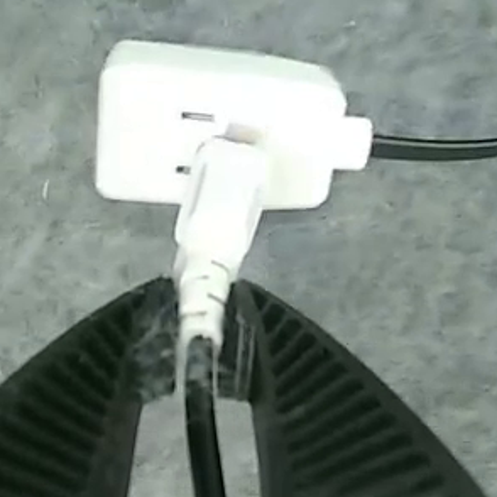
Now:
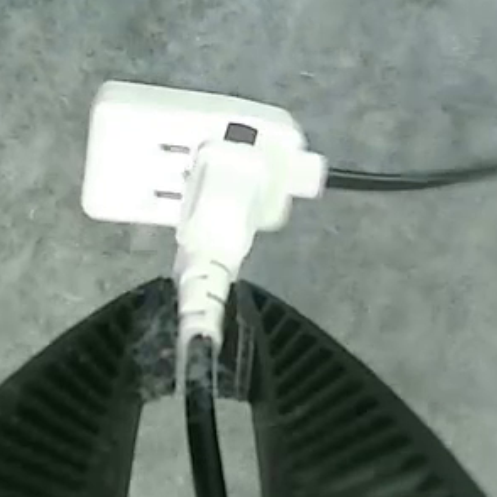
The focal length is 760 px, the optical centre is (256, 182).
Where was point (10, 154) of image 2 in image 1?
[17, 125]
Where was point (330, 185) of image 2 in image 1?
[377, 154]
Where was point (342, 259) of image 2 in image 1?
[396, 240]
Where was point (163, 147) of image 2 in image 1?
[184, 116]
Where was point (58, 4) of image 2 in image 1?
out of view
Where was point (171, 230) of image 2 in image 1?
hidden
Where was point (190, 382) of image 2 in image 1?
moved
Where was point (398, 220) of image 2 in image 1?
[460, 194]
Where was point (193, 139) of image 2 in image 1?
[215, 100]
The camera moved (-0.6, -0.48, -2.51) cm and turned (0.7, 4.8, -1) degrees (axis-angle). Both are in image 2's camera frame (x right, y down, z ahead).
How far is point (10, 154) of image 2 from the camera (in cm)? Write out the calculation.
Same point in image 1: (17, 125)
Lens distortion: small
Without the rotation = (17, 125) rotated by (-0.7, -4.8, 1) degrees = (-54, 128)
Parallax in x = -54 − 10 = -64 px
Pixels from centre = -54 − 256 = -310 px
Depth = (focal length × move right − pixels from centre × move ahead) ÷ parallax = (760 × (-0.6) − (-310) × (-2.51)) ÷ (-64) = (-456 − 778.1) ÷ (-64) = -1234.1 ÷ (-64) = 19.3 cm
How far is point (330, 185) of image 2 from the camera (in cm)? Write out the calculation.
Same point in image 1: (377, 154)
Lens distortion: small
Without the rotation = (377, 154) rotated by (-0.7, -4.8, 1) degrees = (313, 165)
Parallax in y = 165 − 185 = -20 px
Pixels from centre = 165 − 182 = -17 px
Depth = (focal length × move down − pixels from centre × move ahead) ÷ parallax = (760 × (-0.48) − (-17) × (-2.51)) ÷ (-20) = (-364.8 − 42.67) ÷ (-20) = -407.47 ÷ (-20) = 20.4 cm
